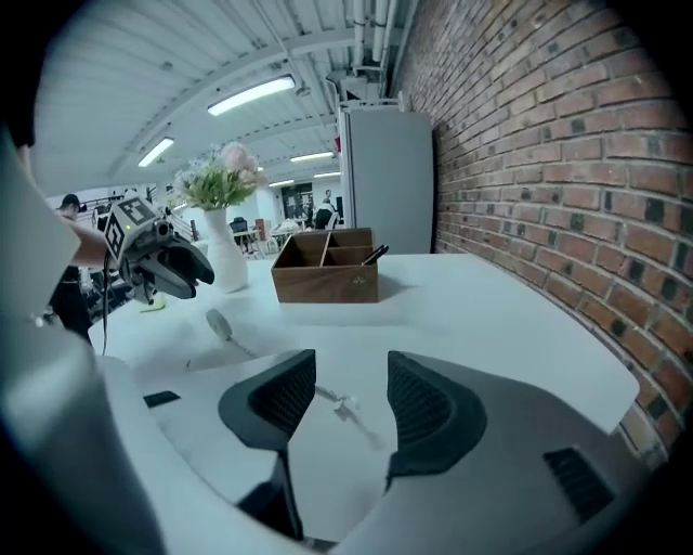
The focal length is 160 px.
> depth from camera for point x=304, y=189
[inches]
156.5 in
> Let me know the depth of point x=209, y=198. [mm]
296 mm
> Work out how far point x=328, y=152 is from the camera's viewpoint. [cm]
364.8 cm
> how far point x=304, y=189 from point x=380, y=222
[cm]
377.6 cm
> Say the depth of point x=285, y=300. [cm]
31.3 cm
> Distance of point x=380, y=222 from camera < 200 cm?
Yes
